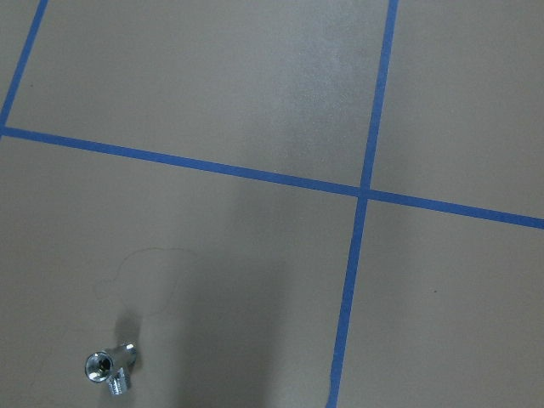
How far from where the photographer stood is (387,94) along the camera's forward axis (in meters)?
0.419

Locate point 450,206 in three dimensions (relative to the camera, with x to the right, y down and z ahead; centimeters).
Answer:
(17.9, 0.4, 39.4)

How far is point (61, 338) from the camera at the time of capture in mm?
386

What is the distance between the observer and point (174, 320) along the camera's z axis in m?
0.385

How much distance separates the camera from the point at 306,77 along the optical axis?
42.7 cm

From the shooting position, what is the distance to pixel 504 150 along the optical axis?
40.2 centimetres

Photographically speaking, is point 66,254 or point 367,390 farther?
point 66,254

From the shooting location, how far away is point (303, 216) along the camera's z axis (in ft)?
1.307

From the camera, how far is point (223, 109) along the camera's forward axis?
1.392ft

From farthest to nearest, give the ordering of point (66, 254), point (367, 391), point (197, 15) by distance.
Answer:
point (197, 15), point (66, 254), point (367, 391)

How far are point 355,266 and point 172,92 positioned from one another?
0.884 ft

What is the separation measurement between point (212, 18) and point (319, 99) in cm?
15.7

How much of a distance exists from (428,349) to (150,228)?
29.8 cm

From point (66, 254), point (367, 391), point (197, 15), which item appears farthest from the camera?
point (197, 15)

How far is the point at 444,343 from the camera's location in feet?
1.214

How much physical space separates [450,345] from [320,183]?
0.649 ft

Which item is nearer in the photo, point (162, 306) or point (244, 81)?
point (162, 306)

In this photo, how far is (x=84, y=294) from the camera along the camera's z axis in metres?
0.393

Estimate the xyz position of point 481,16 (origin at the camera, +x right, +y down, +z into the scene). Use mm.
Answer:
(231, -206, 432)

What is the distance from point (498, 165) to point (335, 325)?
9.13 inches

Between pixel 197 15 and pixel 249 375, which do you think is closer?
pixel 249 375

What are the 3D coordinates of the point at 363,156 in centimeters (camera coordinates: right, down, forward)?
(9.5, -4.8, 40.8)

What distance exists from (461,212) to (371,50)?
0.198 m
